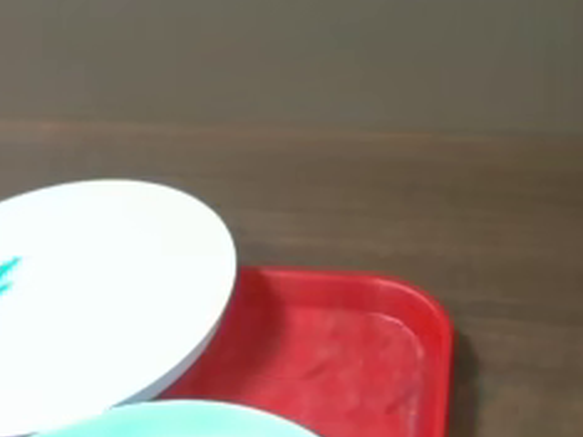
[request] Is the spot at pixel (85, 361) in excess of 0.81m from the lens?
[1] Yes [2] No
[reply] 2
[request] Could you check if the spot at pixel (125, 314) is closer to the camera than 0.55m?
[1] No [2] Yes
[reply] 2
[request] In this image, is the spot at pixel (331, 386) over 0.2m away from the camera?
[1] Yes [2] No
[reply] 1
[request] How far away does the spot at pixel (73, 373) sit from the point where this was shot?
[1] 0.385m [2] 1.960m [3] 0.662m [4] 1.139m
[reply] 1
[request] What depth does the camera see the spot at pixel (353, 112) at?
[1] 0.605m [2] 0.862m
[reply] 1
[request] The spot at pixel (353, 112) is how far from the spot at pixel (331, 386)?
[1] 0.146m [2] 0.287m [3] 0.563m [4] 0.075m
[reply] 2
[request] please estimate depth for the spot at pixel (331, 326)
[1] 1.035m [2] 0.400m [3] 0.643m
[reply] 2
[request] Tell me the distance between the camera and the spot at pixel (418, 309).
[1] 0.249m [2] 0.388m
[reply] 2
